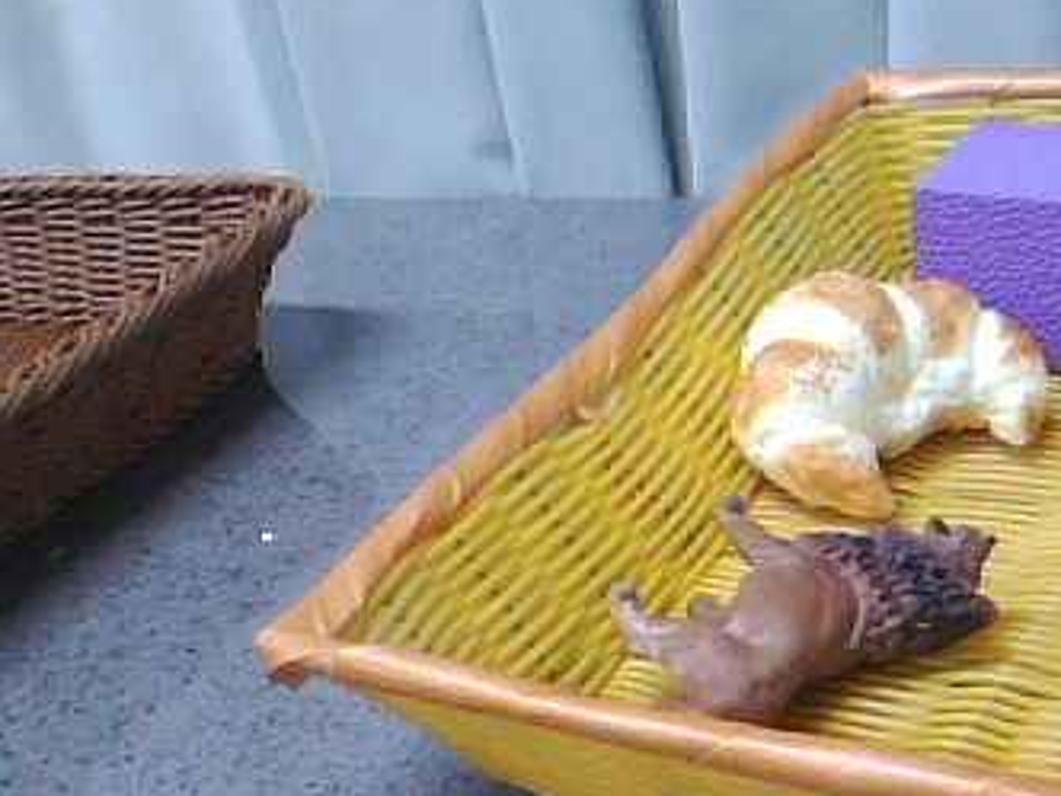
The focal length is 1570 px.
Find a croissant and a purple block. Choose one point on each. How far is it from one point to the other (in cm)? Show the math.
Croissant: pixel (854, 366), depth ~ 46.8 cm
Purple block: pixel (1027, 212), depth ~ 49.6 cm
Difference in the image plane ~ 7.8 cm
Depth difference = 49.6 - 46.8 = 2.8 cm
Distance = sqrt(difference in the image plane**2 + depth difference**2) = sqrt(7.8**2 + 2.8**2) = 8.3 cm
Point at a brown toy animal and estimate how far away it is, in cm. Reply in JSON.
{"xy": [835, 599], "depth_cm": 38.4}
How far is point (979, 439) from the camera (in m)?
0.500
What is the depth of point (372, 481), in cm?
54.9
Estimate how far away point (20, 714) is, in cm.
45.1
